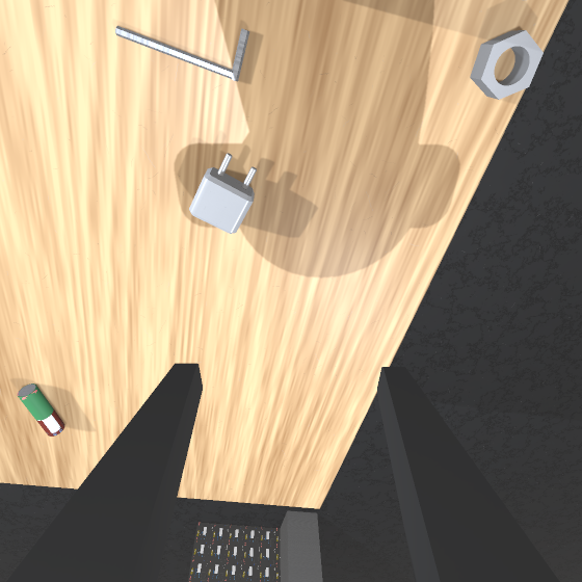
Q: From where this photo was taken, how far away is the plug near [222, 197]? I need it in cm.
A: It's about 26.5cm away.
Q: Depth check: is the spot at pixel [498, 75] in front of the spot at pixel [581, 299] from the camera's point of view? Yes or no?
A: yes
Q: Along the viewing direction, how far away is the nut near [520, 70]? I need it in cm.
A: I'd say 24.0cm.
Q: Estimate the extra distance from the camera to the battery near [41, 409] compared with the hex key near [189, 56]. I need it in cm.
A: Depth difference is 16.0cm.
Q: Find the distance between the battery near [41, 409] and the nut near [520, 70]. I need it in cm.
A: approx 50.9cm
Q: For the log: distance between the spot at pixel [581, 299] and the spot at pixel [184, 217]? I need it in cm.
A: Approximately 147.1cm.
